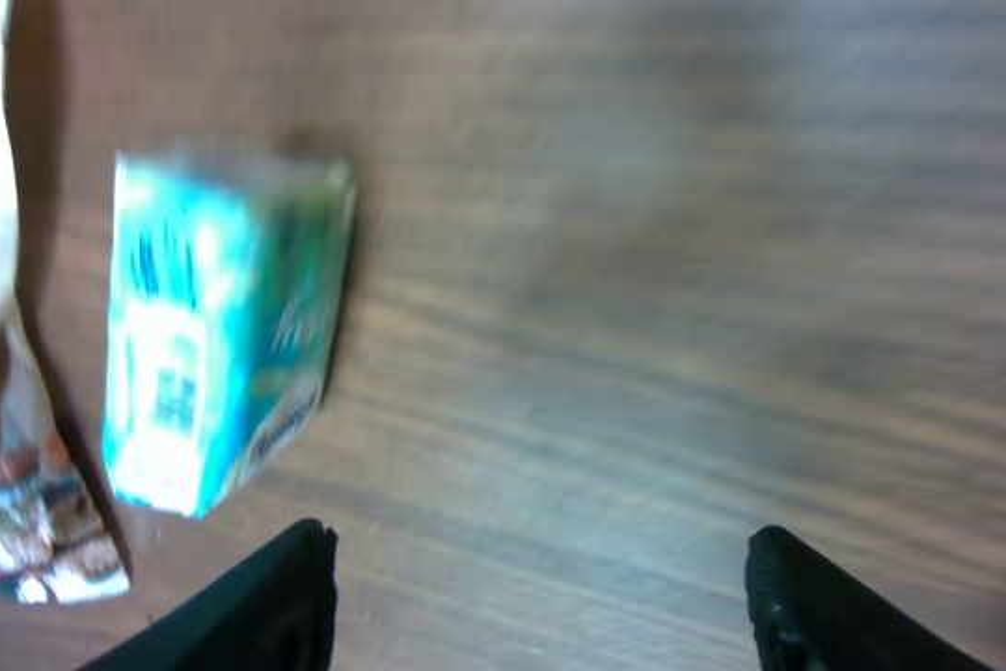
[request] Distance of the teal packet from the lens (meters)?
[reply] 0.111
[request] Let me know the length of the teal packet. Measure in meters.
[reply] 0.088
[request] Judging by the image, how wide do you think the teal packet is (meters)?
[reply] 0.048
